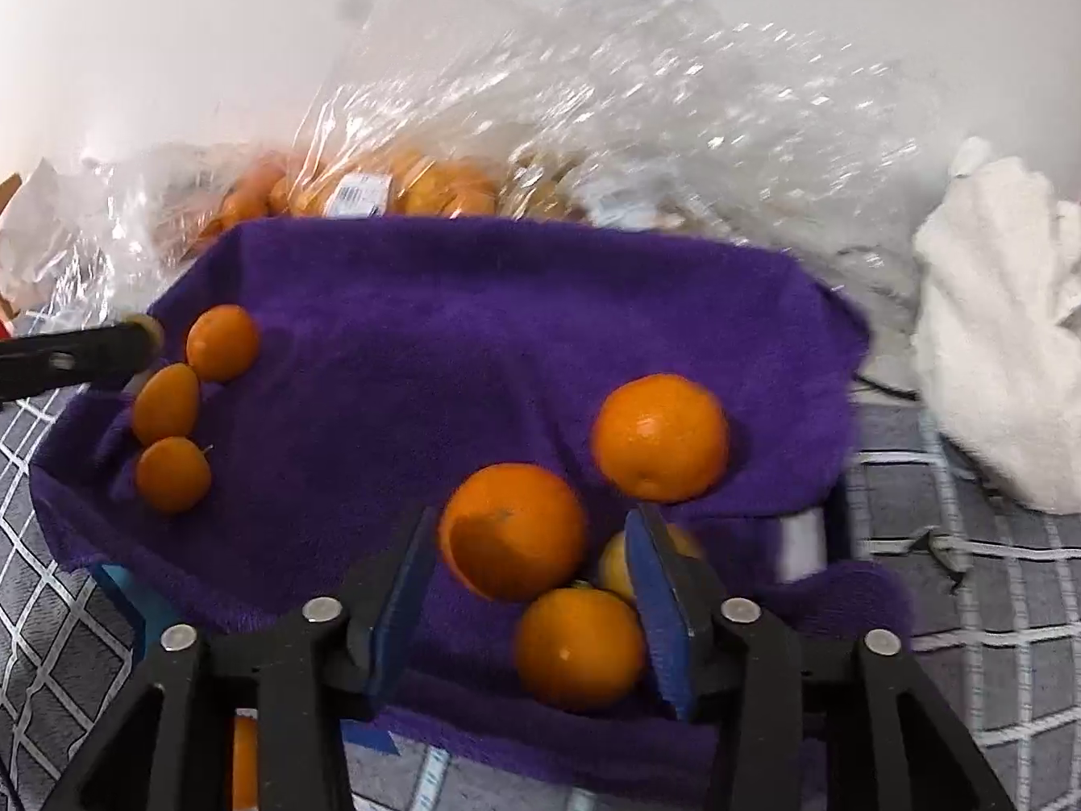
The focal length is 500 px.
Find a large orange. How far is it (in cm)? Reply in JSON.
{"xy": [513, 530], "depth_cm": 13.0}
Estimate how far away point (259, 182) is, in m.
0.34
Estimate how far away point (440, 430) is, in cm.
18.9
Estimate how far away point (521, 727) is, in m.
0.09
